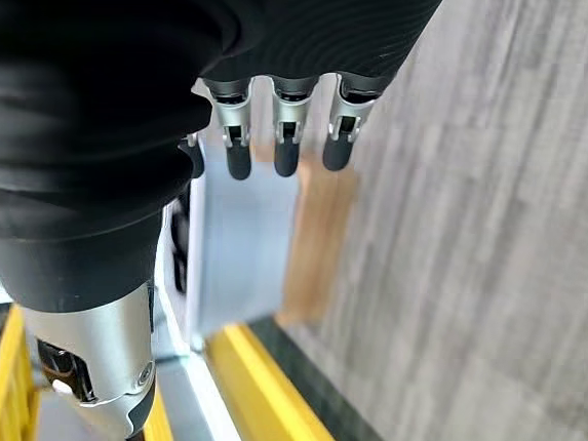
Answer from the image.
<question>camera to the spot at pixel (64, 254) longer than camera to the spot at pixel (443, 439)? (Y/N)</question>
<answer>N</answer>
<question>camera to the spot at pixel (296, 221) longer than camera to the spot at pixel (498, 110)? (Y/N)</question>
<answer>Y</answer>
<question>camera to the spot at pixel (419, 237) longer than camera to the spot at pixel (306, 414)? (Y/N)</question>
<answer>N</answer>
